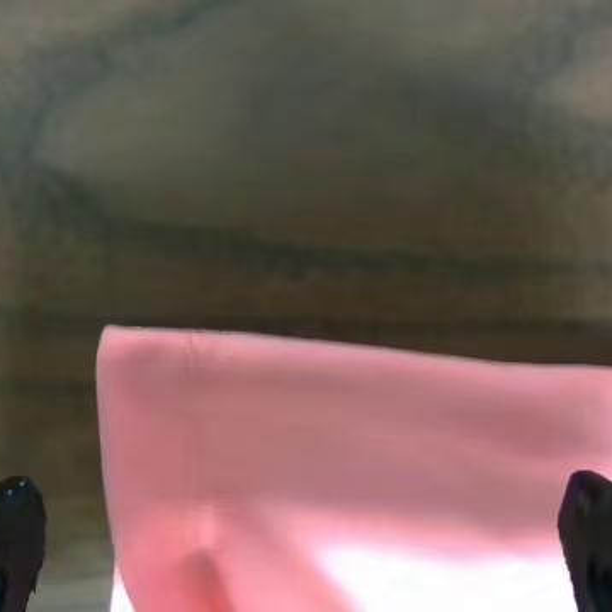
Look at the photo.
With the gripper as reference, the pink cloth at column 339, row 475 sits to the right.
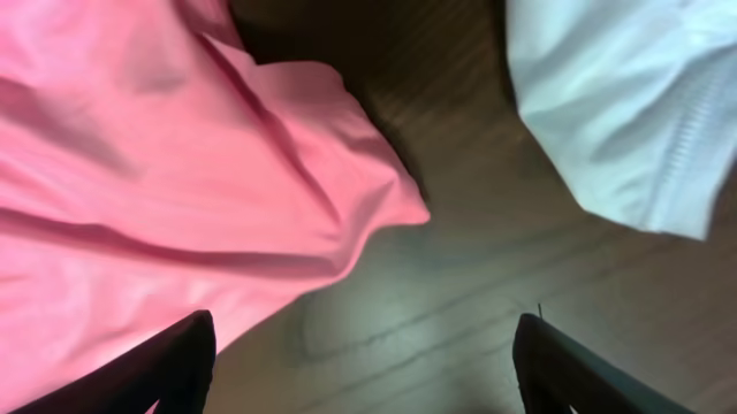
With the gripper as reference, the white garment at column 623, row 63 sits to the right.
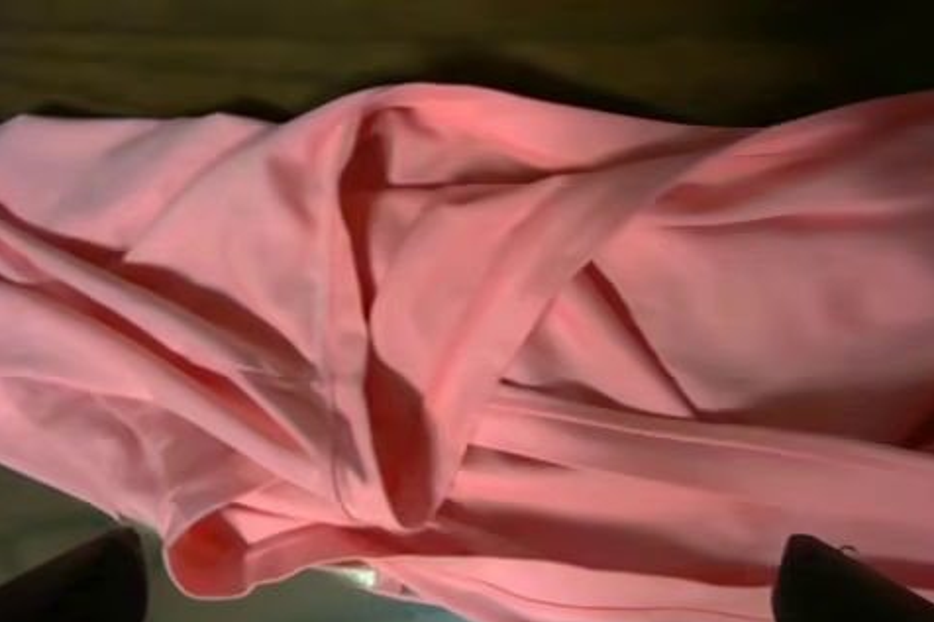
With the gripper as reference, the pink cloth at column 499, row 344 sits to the right.
